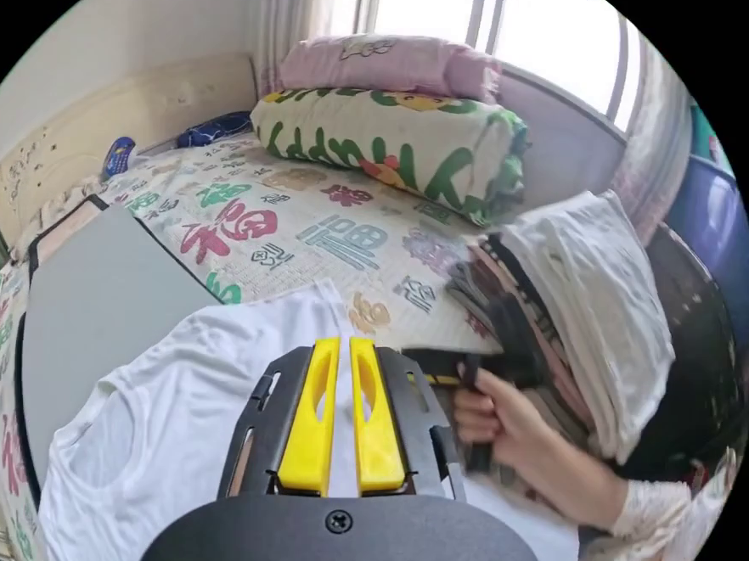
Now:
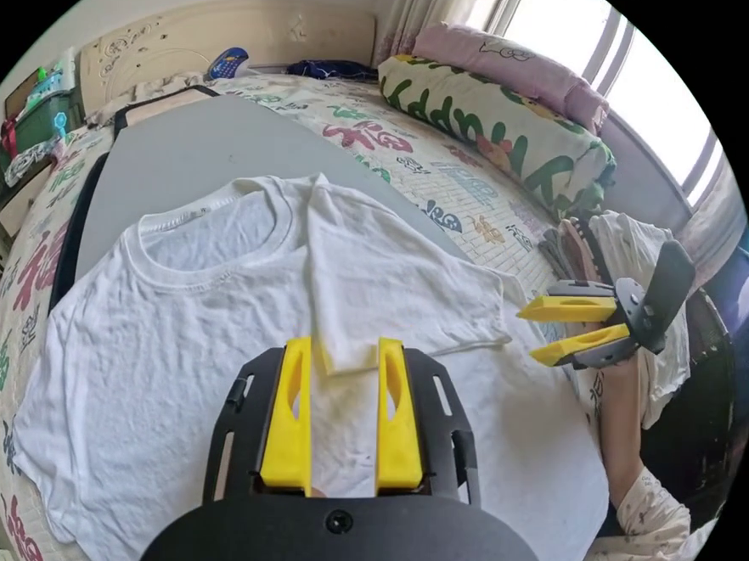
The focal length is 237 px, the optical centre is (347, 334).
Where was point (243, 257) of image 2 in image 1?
[125, 472]
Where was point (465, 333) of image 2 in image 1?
hidden
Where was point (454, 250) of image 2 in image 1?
hidden
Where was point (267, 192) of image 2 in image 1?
[122, 392]
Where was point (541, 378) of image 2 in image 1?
hidden
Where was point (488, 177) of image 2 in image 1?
[377, 213]
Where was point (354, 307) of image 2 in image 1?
hidden
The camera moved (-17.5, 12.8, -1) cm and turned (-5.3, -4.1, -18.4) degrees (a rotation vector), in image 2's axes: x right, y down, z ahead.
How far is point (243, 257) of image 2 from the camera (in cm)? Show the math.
Same point in image 1: (125, 472)
Lens distortion: too large to triangulate
Estimated depth ≈ 20.7 cm
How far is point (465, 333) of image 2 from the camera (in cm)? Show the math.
Same point in image 1: hidden, so can't triangulate
Estimated depth ≈ 21.0 cm
